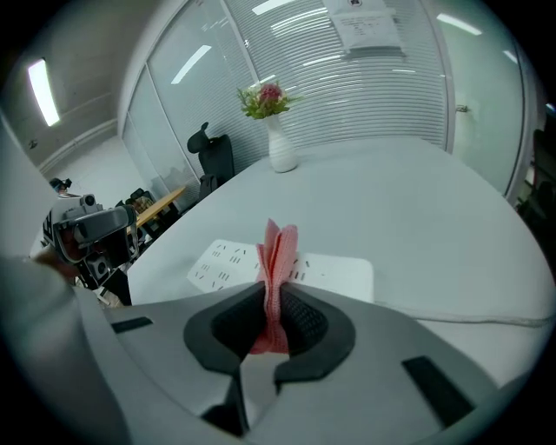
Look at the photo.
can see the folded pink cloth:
Yes
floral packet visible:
No
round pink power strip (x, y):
Not in frame
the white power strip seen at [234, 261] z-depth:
165 mm
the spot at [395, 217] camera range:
165 mm
